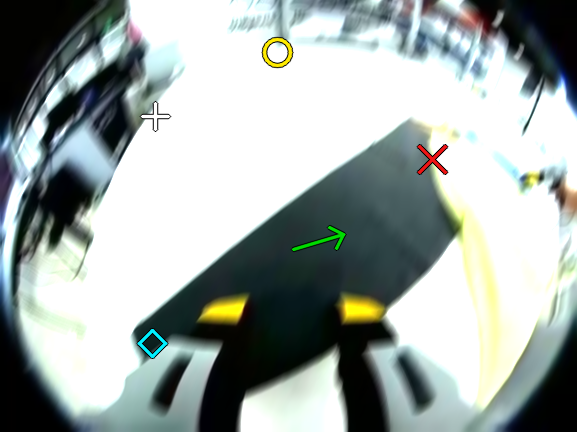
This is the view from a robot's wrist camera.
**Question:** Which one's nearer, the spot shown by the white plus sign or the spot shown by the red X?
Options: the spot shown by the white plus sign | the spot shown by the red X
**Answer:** the spot shown by the red X

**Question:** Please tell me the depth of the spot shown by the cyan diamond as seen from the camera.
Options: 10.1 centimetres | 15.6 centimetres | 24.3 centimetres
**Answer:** 10.1 centimetres

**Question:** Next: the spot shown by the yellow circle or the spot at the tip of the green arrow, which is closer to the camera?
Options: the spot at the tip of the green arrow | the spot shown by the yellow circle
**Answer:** the spot at the tip of the green arrow

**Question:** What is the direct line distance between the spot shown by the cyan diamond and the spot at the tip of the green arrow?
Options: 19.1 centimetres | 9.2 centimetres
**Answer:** 19.1 centimetres

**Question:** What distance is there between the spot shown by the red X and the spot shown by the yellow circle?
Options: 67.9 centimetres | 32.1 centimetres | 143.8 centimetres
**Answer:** 67.9 centimetres

